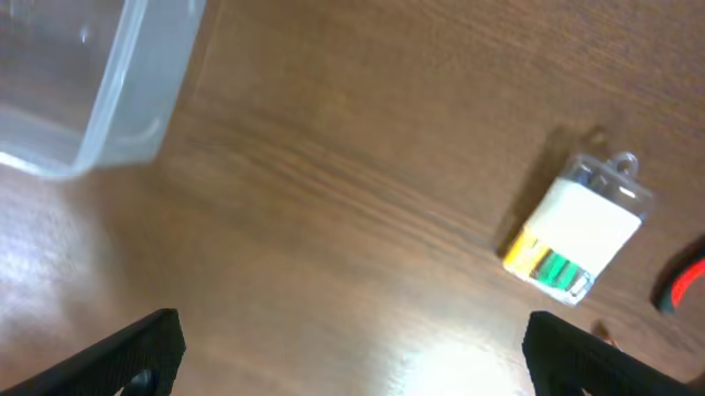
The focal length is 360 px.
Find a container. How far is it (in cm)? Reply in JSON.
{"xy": [593, 209], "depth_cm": 27.0}
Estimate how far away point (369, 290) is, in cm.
31.6
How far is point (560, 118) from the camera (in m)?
0.302
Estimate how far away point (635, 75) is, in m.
0.299
